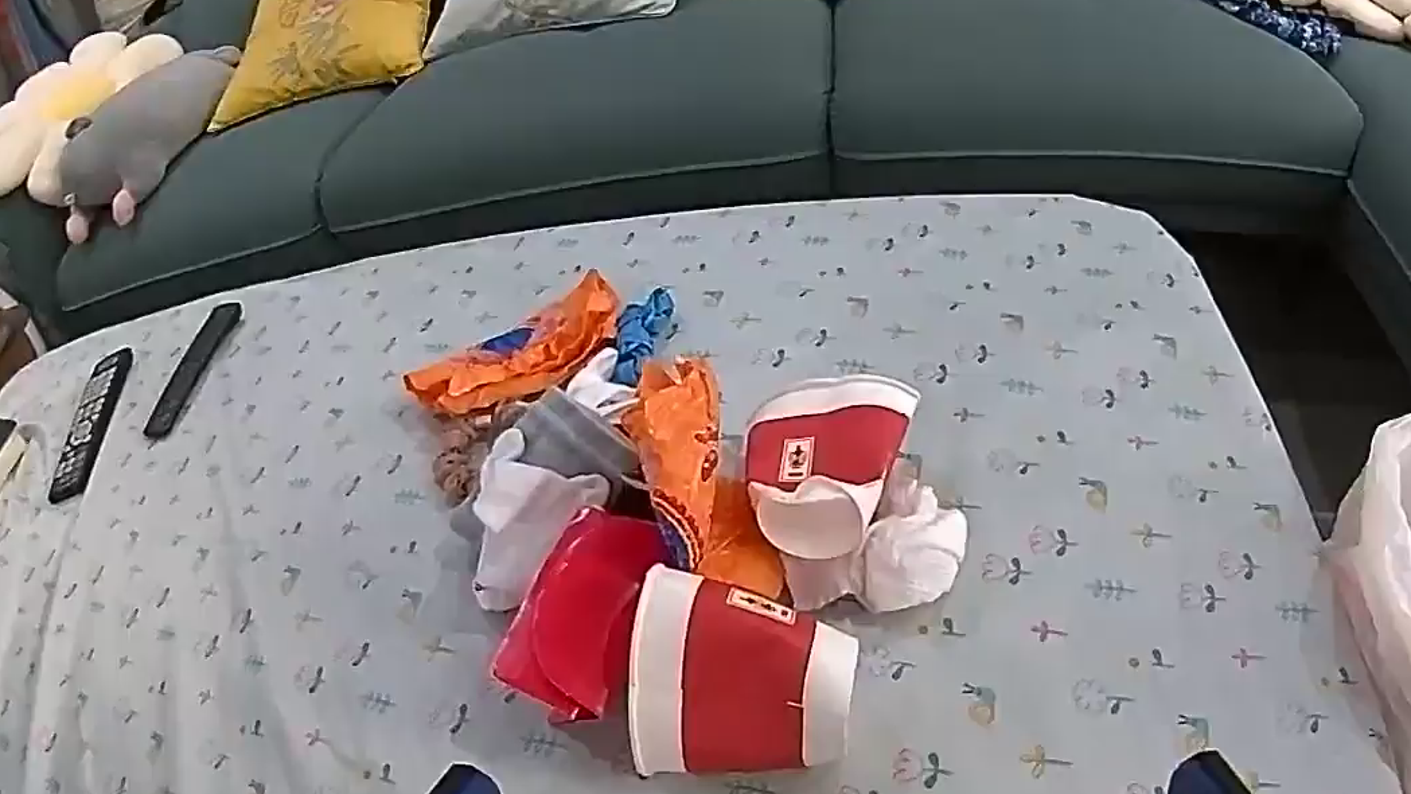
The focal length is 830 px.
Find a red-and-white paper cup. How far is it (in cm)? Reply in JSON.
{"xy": [740, 684], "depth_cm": 31.2}
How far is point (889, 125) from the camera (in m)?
0.878
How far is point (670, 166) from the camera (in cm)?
90.7
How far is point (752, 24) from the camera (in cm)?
97.4
